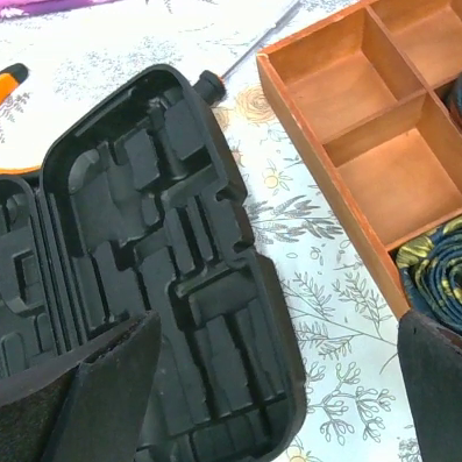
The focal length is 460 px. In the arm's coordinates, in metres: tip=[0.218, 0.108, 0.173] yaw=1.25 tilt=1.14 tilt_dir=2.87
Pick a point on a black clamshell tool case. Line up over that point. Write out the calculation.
Black clamshell tool case: pixel (26, 267)
Where the gripper would land: (307, 358)
Offset right in the image ≈ -0.204 m
Offset up in the image ≈ 0.065 m
Image right, in the arm's axes = (cos(yaw), sin(yaw)) = (cos(1.25), sin(1.25)) = (0.315, 0.949)
Image up, in the arm's axes = (-sin(yaw), cos(yaw)) = (-0.949, 0.315)
Move = offset right · image right + offset up · image up = -0.204 · (0.315, 0.949) + 0.065 · (-0.949, 0.315) = (-0.126, -0.173) m
New position = tip + move = (0.218, 0.108) + (-0.126, -0.173) = (0.092, -0.065) m
Length of the move = √((-0.126)² + (-0.173)²) = 0.214 m
Lined up before moving (within 0.02 m)? 0.214 ≥ 0.02, so no
